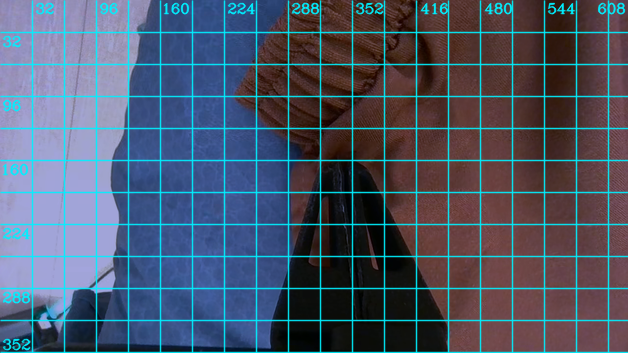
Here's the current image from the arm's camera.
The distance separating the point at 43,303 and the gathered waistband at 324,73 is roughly 1.008 meters.
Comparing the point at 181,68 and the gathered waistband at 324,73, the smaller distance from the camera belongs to the gathered waistband at 324,73.
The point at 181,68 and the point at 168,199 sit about 0.060 meters from each other.
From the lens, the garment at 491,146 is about 0.135 meters away.
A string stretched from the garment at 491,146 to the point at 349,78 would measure 0.070 meters.
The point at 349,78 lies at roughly 0.113 meters from the camera.
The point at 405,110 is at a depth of 0.121 meters.
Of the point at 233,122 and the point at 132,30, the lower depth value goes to the point at 233,122.
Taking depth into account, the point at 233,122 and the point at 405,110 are 0.072 meters apart.
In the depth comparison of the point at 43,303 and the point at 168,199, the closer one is the point at 168,199.
